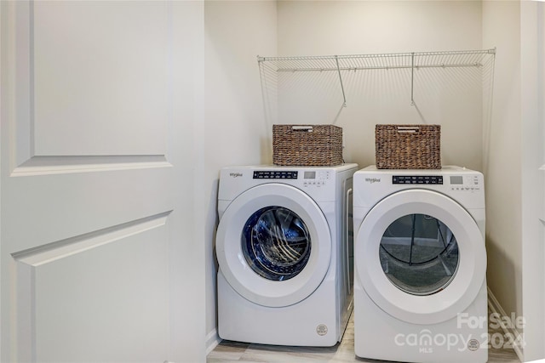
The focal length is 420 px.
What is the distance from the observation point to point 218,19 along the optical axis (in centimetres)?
216

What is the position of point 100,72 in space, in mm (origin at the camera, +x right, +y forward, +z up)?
(-349, 857, 222)

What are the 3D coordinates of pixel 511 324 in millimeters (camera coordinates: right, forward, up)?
(1173, 2070, -702)

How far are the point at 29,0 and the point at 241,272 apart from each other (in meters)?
1.56

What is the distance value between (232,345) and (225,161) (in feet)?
3.10

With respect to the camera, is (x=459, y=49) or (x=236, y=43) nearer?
(x=236, y=43)

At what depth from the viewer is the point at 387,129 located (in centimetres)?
225

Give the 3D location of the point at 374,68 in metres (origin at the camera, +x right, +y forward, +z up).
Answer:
(0.72, 2.96, 0.80)

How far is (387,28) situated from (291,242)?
1.74 metres

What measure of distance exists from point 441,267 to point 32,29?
1779mm

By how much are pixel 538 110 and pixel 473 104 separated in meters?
1.71

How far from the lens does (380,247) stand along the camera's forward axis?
1.93m

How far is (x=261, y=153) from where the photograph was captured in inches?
111

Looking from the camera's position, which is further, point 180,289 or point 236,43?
point 236,43

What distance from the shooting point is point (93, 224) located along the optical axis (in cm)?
83

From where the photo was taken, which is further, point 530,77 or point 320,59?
point 320,59

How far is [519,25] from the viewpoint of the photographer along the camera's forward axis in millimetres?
1962

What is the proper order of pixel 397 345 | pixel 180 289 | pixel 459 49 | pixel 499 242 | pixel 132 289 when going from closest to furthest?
pixel 132 289, pixel 180 289, pixel 397 345, pixel 499 242, pixel 459 49

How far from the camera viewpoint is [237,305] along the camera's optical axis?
2.05 meters

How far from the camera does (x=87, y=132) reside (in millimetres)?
823

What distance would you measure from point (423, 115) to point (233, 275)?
1757 mm

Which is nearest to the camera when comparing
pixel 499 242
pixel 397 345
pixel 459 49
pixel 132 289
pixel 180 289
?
pixel 132 289

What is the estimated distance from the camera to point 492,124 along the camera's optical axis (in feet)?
8.39
